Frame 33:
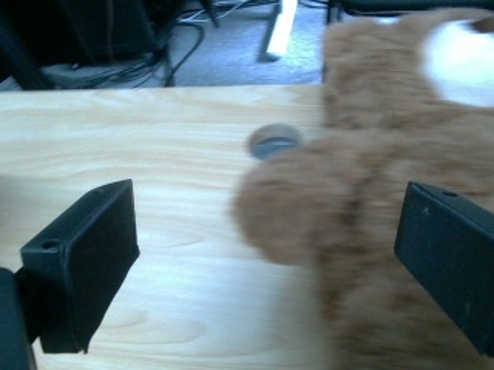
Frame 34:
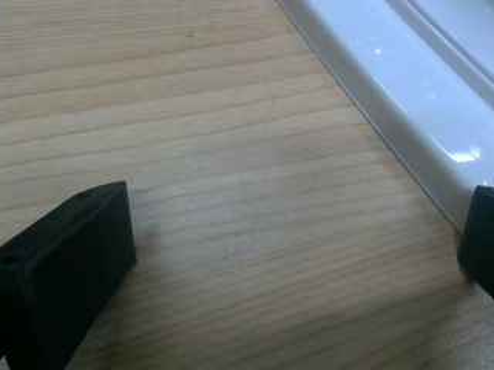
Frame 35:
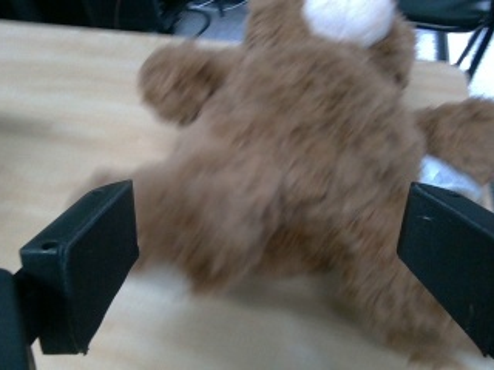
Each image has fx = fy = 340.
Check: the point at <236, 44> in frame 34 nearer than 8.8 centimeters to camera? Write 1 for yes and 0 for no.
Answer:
0
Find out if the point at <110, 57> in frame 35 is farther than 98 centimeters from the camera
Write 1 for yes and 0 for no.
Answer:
0
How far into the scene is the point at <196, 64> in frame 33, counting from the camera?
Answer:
The depth is 155.2 centimeters.
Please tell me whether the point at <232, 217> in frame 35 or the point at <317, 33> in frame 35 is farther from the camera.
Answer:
That would be the point at <317, 33> in frame 35.
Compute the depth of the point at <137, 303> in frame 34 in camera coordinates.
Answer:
The depth is 9.4 centimeters.
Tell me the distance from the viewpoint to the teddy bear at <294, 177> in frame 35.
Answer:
That's 15.1 centimeters.
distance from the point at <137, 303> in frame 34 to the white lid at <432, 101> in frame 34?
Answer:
Around 11.4 centimeters, point to point.
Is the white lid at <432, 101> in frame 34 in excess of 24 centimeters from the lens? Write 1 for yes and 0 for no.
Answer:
0
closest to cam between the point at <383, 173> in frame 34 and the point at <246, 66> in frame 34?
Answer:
The point at <383, 173> in frame 34 is nearer the lens.
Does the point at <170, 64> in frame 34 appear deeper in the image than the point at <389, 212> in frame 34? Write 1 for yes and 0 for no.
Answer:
1
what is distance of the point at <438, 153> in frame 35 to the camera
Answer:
Somewhere near 21.8 centimeters.
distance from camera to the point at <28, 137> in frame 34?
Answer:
Approximately 11.9 centimeters.
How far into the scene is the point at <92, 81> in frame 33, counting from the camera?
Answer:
That's 146.4 centimeters.
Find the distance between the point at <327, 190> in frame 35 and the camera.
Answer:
Looks like 15.5 centimeters.
